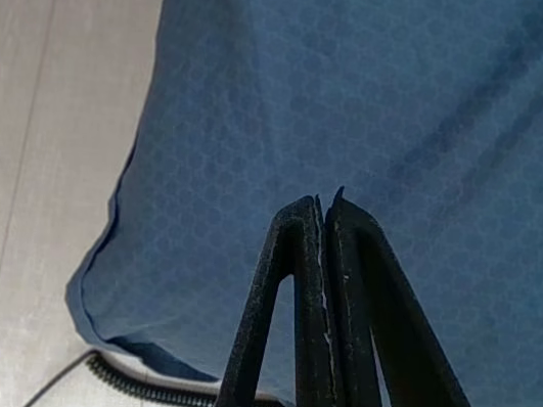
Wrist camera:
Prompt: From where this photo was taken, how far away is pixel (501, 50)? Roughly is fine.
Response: 248 millimetres

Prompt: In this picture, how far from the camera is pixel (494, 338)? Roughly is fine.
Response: 275 millimetres

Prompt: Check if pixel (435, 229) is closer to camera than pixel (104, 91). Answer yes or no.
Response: Yes

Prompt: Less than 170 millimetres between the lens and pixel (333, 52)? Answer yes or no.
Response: No

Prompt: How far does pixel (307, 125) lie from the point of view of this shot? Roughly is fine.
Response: 261 millimetres

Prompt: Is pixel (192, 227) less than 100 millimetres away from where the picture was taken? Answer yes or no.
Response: No

